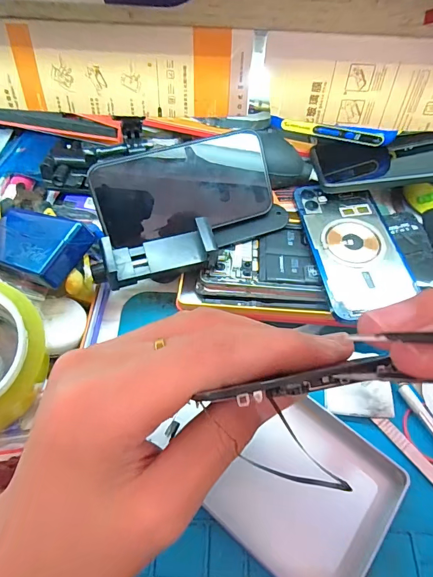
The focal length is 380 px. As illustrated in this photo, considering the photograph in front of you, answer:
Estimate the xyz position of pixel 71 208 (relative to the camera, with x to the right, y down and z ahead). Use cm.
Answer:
(-13.4, -7.4, 34.9)

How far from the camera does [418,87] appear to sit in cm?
20.2

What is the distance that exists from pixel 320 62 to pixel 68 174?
24.6 cm

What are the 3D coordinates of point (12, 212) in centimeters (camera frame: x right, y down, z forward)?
(-17.0, -6.3, 31.4)

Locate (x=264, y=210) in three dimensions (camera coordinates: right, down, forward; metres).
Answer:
(0.042, -0.068, 0.330)

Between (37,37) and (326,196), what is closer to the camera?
(37,37)

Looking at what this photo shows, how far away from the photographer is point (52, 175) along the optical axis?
34.4 cm

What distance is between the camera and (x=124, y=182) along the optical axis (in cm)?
29.4

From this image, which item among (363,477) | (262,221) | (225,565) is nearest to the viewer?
(225,565)

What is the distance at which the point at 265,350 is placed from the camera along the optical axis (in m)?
0.121

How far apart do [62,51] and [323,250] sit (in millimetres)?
224

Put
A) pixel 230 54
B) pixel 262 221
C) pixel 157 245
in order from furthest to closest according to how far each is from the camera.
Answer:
pixel 262 221
pixel 157 245
pixel 230 54

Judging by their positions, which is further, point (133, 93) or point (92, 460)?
point (133, 93)

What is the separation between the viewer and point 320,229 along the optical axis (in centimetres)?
32.3

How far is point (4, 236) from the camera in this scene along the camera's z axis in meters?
0.311

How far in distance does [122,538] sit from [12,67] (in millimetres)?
233

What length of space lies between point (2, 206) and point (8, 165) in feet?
0.302

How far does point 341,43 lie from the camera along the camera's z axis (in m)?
0.190

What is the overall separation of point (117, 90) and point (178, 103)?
3.4 cm

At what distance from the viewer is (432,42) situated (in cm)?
18.6

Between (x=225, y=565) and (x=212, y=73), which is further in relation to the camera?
(x=225, y=565)

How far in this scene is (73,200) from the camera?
362mm

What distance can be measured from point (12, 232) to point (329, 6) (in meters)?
0.276
